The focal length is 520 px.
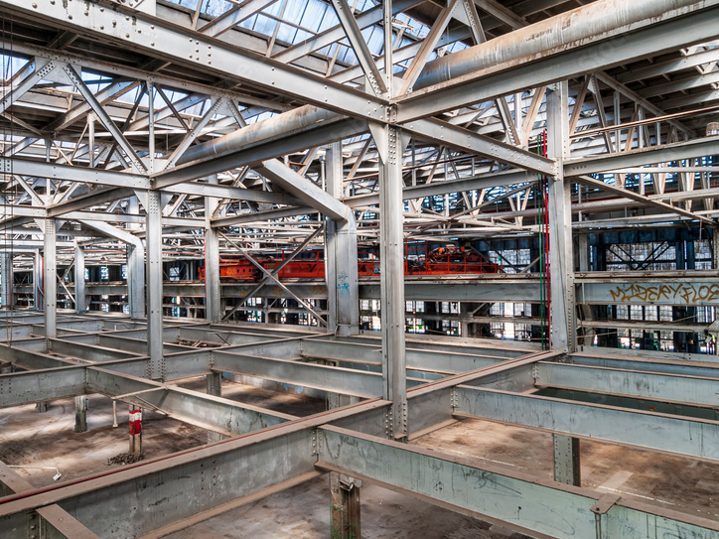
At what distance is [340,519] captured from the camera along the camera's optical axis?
19.3ft

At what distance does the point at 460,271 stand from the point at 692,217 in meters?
7.81

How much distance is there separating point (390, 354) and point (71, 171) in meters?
5.99

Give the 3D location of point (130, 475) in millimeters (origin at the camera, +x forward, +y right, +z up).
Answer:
(3629, -1660, -1497)

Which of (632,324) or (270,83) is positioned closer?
(270,83)

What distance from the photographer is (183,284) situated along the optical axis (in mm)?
19754

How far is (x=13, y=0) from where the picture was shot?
10.3 feet

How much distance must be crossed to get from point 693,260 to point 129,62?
72.5 ft

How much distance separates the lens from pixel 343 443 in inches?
189

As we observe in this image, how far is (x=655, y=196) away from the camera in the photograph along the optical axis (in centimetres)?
1271

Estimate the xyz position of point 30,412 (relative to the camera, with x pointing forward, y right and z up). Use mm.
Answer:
(12071, -8104, -3526)

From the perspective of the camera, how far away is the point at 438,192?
1006cm

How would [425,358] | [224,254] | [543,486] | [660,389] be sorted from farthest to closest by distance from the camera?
[224,254] → [425,358] → [660,389] → [543,486]

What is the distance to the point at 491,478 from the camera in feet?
12.8

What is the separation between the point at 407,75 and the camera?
5.71m

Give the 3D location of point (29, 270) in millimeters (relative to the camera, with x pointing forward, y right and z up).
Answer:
(40793, -27525, -86)

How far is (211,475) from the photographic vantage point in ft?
13.4

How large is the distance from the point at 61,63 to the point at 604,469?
10628 mm

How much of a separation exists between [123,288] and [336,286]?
1625 cm

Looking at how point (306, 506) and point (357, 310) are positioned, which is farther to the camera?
point (357, 310)

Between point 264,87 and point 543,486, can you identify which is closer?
point 543,486

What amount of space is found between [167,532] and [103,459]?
6.15 meters

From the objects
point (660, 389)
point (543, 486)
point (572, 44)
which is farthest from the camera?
point (660, 389)
